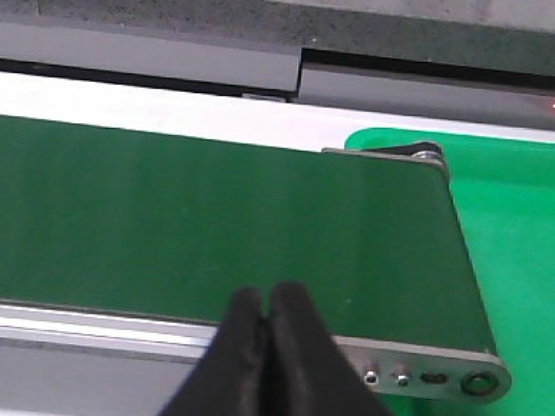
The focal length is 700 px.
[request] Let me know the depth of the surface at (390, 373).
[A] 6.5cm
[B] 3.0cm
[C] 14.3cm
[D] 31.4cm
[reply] [D] 31.4cm
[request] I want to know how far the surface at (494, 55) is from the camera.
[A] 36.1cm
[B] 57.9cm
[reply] [B] 57.9cm
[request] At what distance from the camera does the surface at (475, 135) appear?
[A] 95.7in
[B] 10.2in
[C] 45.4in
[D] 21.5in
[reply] [D] 21.5in
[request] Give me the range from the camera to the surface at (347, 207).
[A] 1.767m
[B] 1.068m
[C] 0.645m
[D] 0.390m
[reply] [D] 0.390m
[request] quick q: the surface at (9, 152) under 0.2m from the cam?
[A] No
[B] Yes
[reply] [A] No
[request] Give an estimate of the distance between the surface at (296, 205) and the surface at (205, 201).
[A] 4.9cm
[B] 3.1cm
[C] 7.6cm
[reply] [A] 4.9cm
